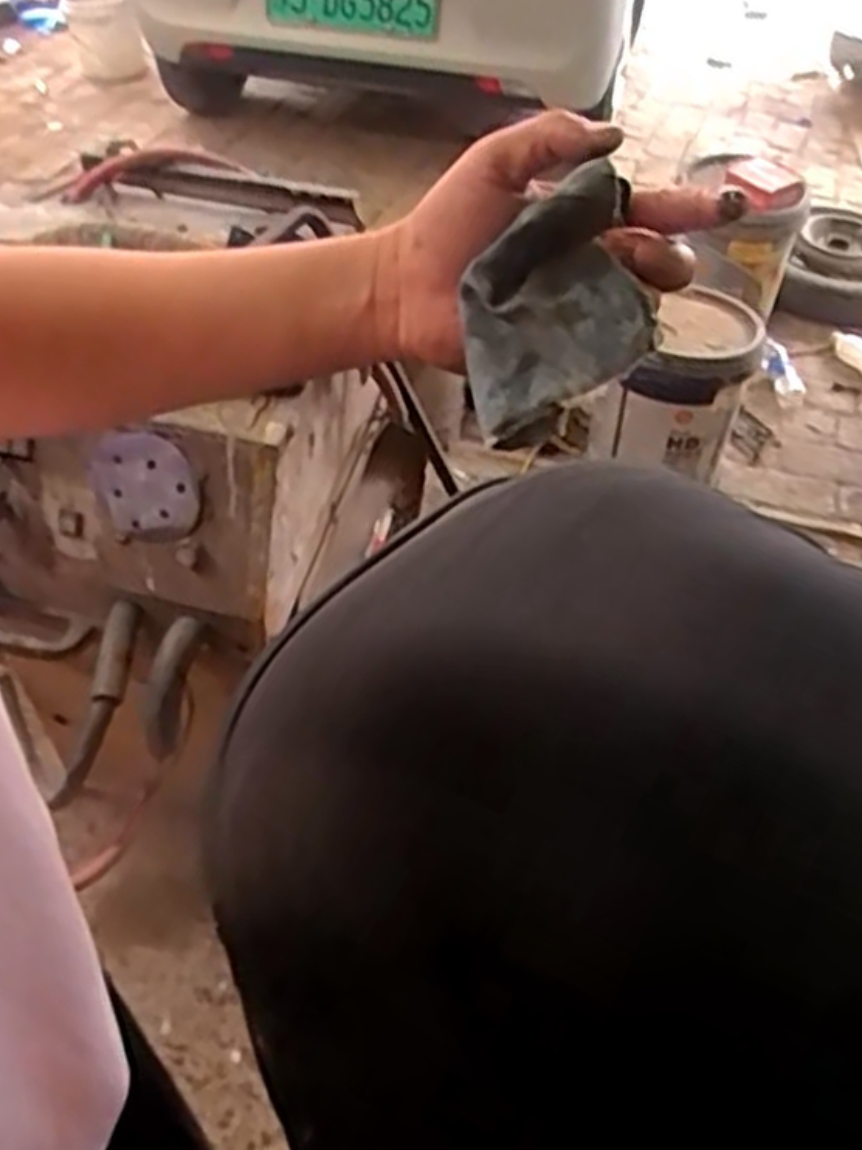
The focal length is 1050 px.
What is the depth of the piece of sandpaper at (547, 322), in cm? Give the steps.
Edges: (605, 159), (492, 446)
Actual span ~ 12.4 cm
Span in the image = sqrt((605 - 492)**2 + (446 - 159)**2) = 308 px
Distance from the camera = focal length * actual span / span in the image = 1050 * 12.4 / 308 = 42.3 cm
